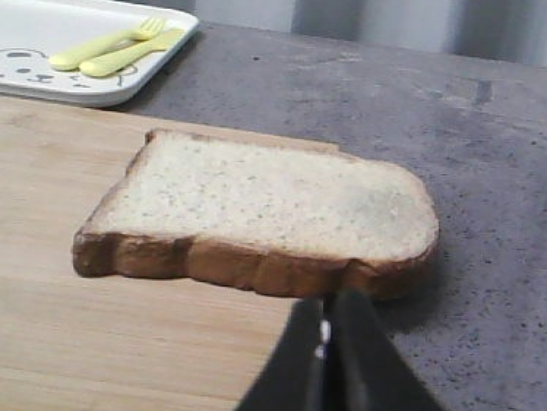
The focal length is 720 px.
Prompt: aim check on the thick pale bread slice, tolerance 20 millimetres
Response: Nope.

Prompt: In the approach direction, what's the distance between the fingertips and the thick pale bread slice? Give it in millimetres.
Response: 163

